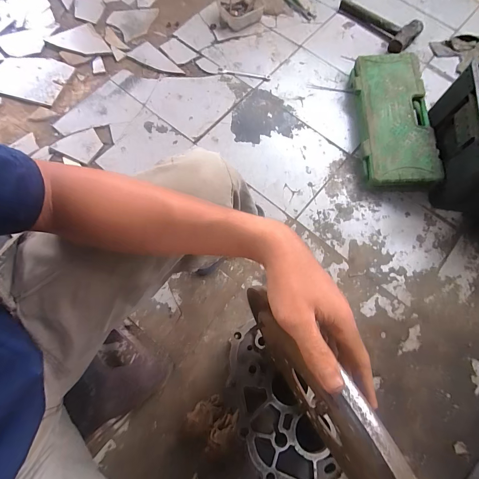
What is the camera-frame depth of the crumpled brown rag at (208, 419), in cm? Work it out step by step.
Edges: (213, 395), (213, 451)
True size across the view ~ 12.6 cm
Apparent size = 451 - 395 = 56 px
Focal length ~ 290 px
Depth = focal length * true size / apparent size = 290 * 12.6 / 56 = 65.2 cm
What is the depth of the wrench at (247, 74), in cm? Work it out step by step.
Edges: (217, 71), (270, 79)
True size across the view ~ 19.2 cm
Apparent size = sqrt((270 - 217)**2 + (79 - 71)**2) = 54 px
Depth = focal length * true size / apparent size = 290 * 19.2 / 54 = 103.1 cm
